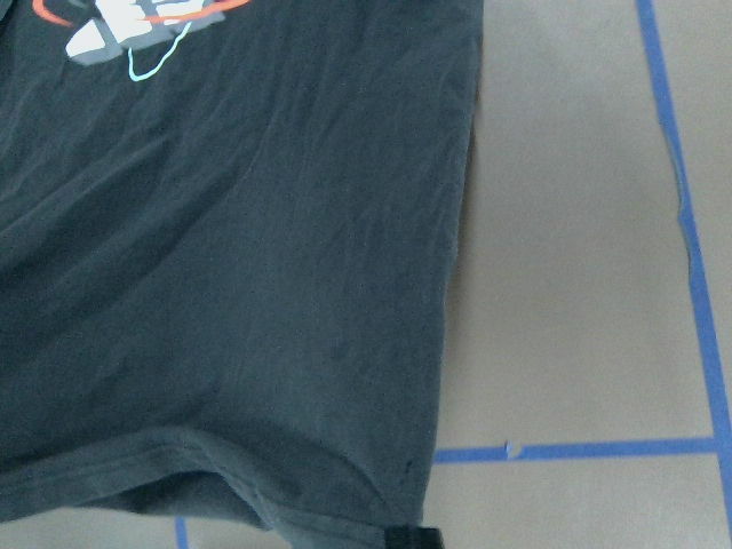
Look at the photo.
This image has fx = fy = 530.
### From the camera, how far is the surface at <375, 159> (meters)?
About 0.367 m

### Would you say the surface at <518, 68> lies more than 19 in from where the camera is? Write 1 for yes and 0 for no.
0

